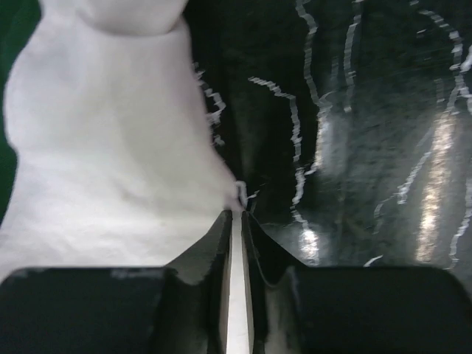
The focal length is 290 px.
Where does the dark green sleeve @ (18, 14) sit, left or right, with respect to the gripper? left
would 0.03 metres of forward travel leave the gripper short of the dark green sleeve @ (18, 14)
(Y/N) Y
